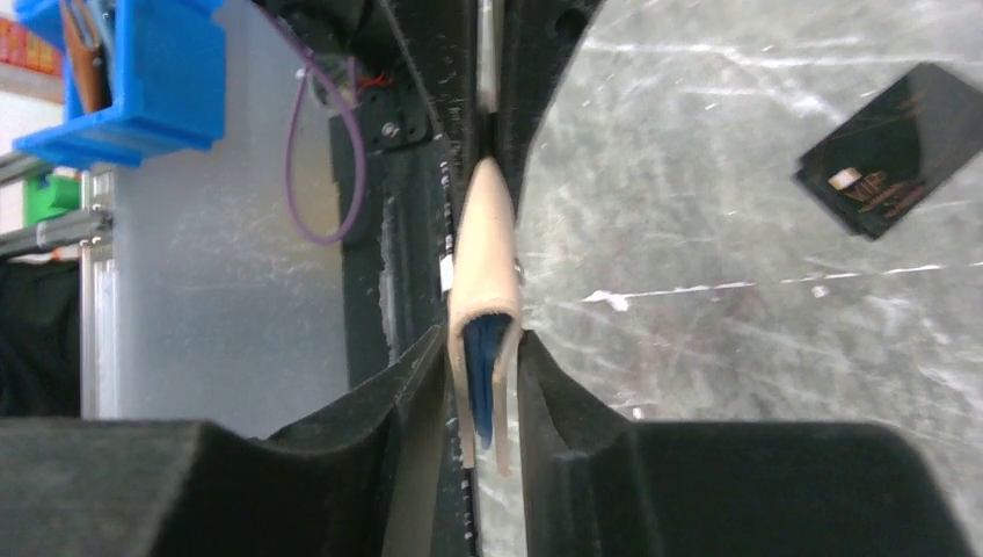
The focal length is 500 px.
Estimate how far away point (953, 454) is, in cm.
28.4
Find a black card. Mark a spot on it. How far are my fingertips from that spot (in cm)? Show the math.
Where the fingertips would meet: at (481, 339), depth ~ 14.9 cm
Black card: at (909, 139), depth ~ 29.6 cm
Ahead = object depth - fingertip depth = 29.6 - 14.9 = 14.7 cm
Right of the fingertips ~ 24.9 cm
Down from the fingertips ~ -10.0 cm
Total distance = sqrt(ahead**2 + right**2 + down**2) = sqrt(14.7**2 + 24.9**2 + (-10.0)**2) = 30.6 cm
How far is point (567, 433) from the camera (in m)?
0.07
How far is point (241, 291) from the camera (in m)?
0.54
